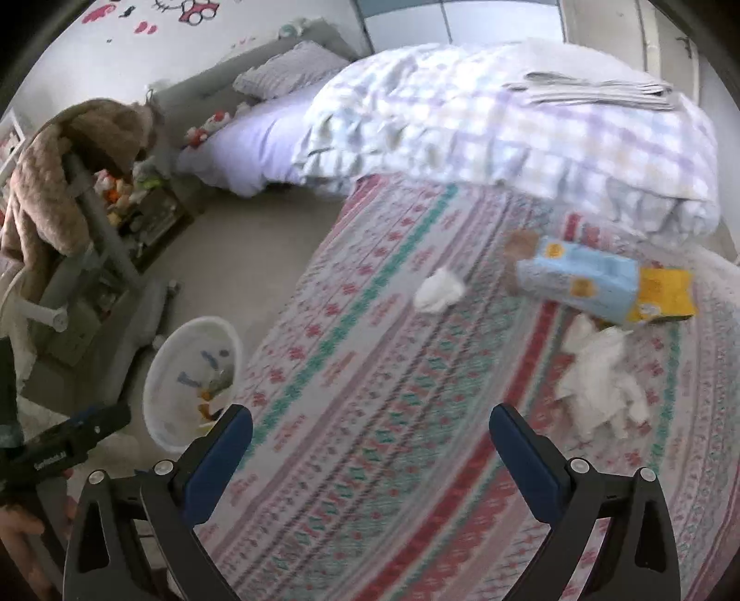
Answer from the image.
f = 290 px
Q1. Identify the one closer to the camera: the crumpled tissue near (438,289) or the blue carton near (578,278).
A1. the blue carton

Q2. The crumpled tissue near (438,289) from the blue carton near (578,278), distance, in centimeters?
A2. 11.9 centimeters

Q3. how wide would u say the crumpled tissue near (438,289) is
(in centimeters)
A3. 4.8 centimeters

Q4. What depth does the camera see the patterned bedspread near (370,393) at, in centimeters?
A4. 22.3 centimeters

